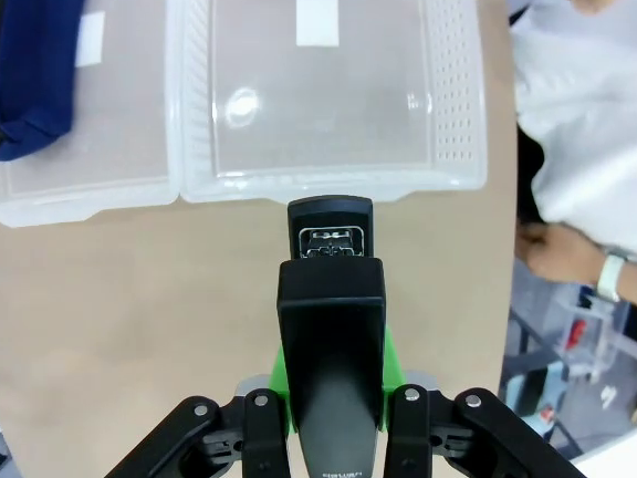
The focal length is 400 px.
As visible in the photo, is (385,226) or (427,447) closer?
(427,447)

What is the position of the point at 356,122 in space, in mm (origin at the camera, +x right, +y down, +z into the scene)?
(31, -97, 324)

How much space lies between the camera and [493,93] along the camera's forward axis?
332 mm

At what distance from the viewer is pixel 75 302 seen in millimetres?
329

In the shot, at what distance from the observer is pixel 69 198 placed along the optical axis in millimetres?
309

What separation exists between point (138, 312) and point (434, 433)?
30.9 centimetres

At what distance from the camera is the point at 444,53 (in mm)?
291

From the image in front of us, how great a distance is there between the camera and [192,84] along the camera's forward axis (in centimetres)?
26.8

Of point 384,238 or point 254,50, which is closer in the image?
point 254,50

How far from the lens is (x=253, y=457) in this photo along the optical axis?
0.277 feet

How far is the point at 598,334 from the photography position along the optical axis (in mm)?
1428

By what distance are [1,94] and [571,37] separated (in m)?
0.508

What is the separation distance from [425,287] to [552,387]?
890 mm

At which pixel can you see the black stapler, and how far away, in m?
(332, 299), 0.088 m

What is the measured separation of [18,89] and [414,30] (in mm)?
335

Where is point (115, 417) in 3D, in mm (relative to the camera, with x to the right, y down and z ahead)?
(-213, 185, 353)

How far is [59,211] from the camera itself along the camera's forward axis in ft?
0.793

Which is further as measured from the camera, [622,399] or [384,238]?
[622,399]
